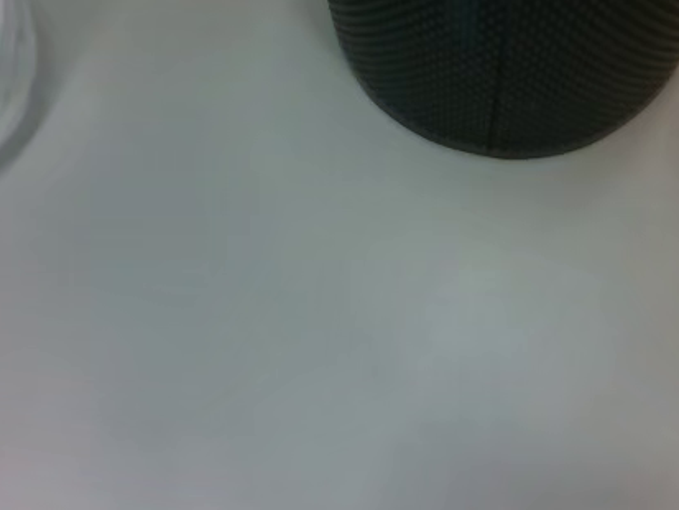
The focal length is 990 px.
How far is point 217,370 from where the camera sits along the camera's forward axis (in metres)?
0.206

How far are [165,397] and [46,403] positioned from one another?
0.94 inches

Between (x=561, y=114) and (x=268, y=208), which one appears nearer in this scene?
(x=561, y=114)

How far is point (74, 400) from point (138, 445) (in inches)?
0.64

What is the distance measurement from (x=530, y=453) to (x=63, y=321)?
0.324 feet

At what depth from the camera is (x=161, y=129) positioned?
0.711ft

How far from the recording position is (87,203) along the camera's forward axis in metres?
0.215

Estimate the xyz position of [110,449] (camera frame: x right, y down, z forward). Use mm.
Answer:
(-45, 39, 205)

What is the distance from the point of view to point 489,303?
0.202 meters

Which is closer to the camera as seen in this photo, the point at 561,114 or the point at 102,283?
the point at 561,114

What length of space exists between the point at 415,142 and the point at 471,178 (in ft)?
0.047

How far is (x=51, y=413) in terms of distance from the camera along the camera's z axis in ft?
0.682

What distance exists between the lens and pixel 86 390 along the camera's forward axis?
208 mm

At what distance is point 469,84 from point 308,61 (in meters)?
0.053

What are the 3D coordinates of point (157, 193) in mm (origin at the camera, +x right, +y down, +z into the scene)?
(-38, -13, 214)

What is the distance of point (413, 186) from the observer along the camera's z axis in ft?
0.684

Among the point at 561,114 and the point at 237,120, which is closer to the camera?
the point at 561,114

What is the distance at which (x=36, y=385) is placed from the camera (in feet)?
0.687

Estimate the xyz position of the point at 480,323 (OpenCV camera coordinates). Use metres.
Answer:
(0.029, 0.014, 0.201)

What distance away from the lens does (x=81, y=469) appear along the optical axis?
20.5 cm

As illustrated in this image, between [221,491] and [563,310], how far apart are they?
0.077 m
